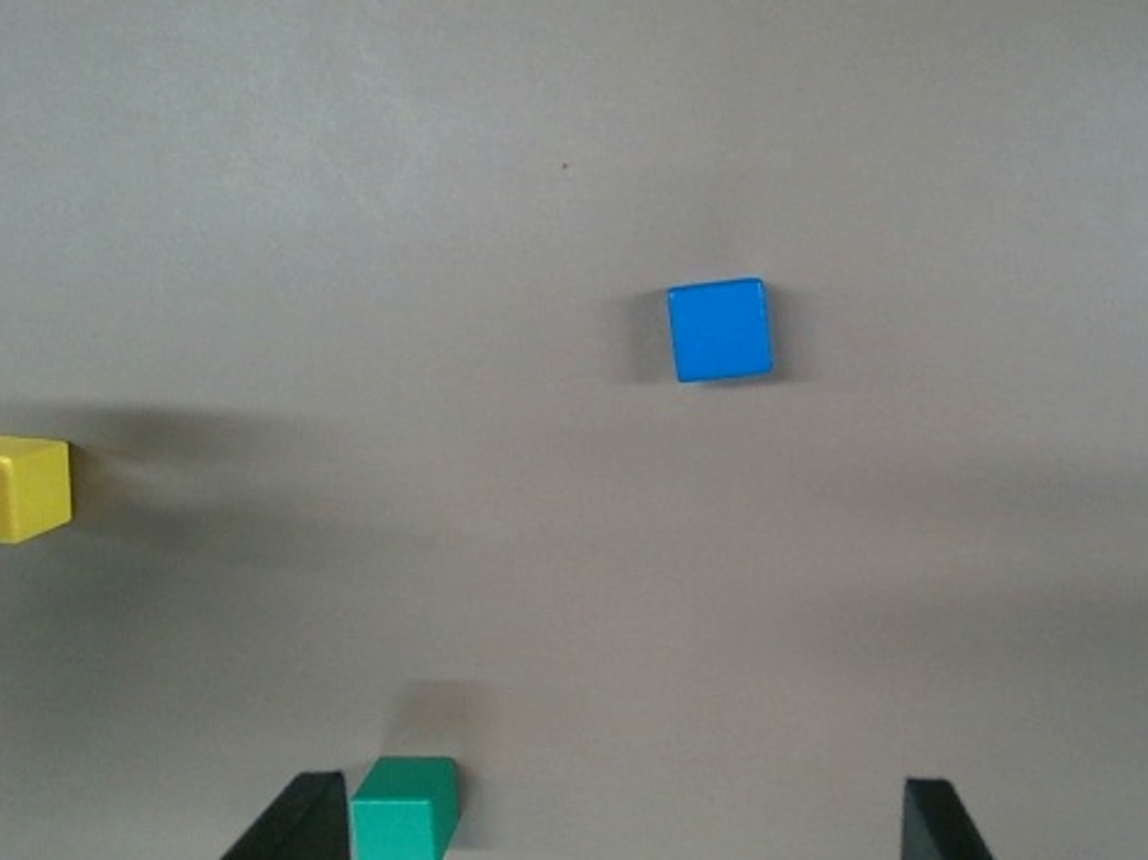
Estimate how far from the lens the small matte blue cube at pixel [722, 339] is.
Roughly 491 millimeters.
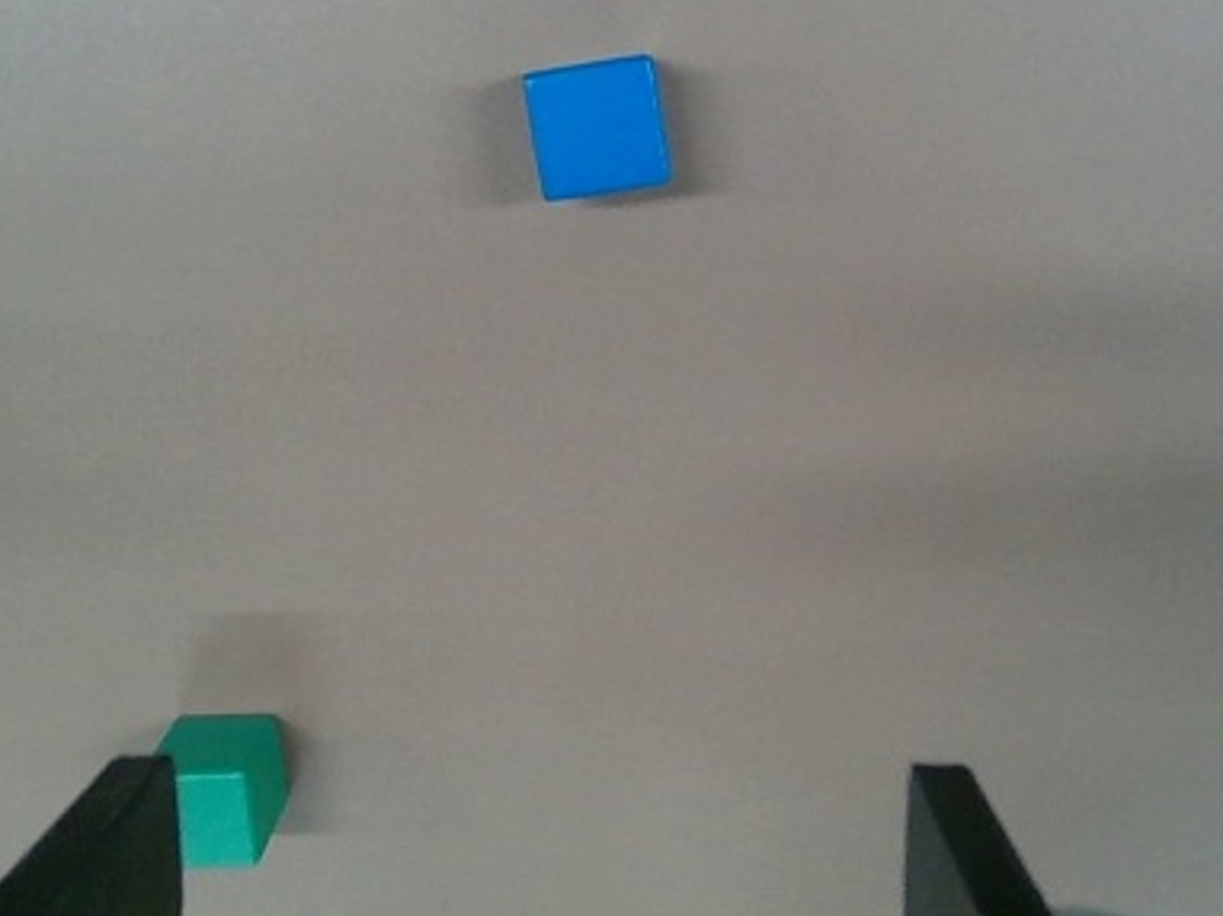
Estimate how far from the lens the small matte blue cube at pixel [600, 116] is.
Roughly 472 millimeters.
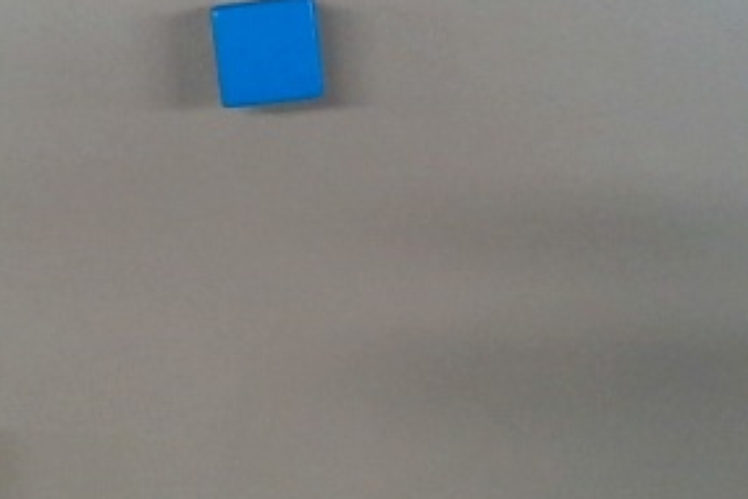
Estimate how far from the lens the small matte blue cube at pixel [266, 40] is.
Roughly 489 millimeters.
